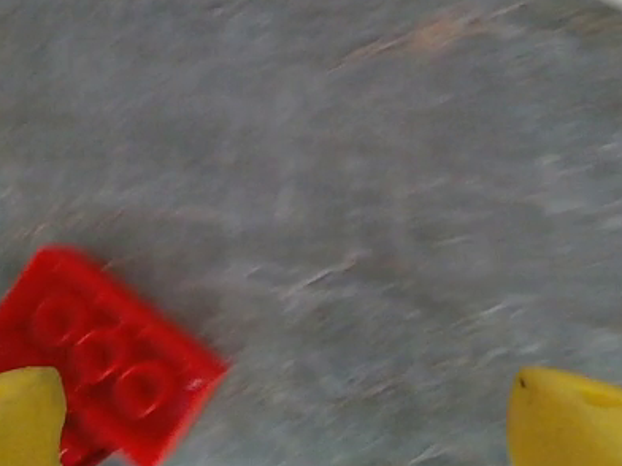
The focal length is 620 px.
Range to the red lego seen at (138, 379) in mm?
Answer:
Estimated at 172 mm.
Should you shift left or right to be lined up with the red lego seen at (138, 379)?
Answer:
My answer: left.
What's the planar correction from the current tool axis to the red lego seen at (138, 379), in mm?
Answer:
The gripper should go 41 mm left and 56 mm down.
